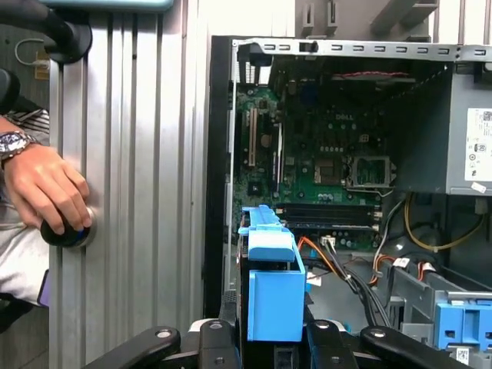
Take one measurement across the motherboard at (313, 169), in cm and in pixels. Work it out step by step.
Actual size ≈ 21.5 cm
Endpoints: (311, 233), (316, 89)
Apparent size = √((316 − 311)² + (233 − 89)²) = 144 px
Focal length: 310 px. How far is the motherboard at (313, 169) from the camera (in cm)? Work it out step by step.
Distance from the camera = focal length × actual size ÷ apparent size = 310 × 21.5 ÷ 144 = 46.3 cm
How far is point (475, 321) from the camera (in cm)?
32.3
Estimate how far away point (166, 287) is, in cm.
49.6
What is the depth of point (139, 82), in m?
0.49
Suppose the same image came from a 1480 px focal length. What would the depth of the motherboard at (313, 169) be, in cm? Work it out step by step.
Distance from the camera = focal length × actual size ÷ apparent size = 1480 × 21.5 ÷ 144 = 221.0 cm
